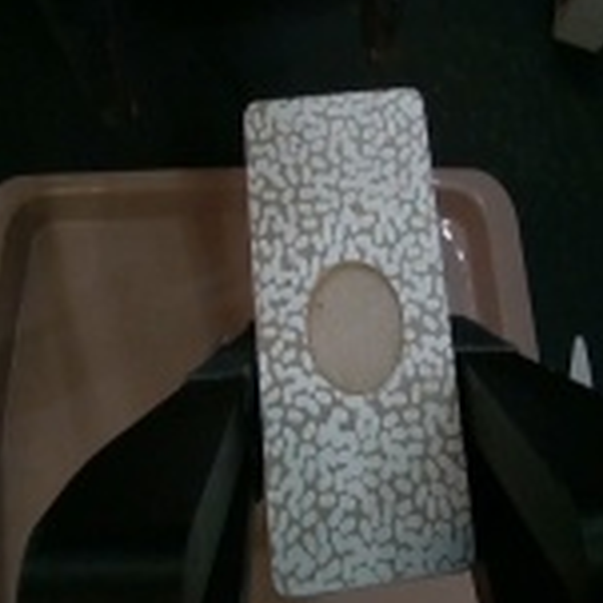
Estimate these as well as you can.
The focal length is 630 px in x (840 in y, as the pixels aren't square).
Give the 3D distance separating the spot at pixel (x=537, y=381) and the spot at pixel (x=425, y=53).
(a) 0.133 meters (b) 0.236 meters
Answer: (b) 0.236 meters
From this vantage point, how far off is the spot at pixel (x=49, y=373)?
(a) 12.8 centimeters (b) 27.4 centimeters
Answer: (b) 27.4 centimeters
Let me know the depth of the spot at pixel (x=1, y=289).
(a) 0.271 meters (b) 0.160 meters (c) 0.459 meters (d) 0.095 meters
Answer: (a) 0.271 meters
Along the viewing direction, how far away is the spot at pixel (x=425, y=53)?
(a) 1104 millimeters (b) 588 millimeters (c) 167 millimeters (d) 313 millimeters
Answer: (d) 313 millimeters
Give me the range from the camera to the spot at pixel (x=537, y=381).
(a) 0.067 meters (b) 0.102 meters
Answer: (b) 0.102 meters
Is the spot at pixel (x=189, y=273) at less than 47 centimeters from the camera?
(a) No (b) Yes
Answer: (b) Yes
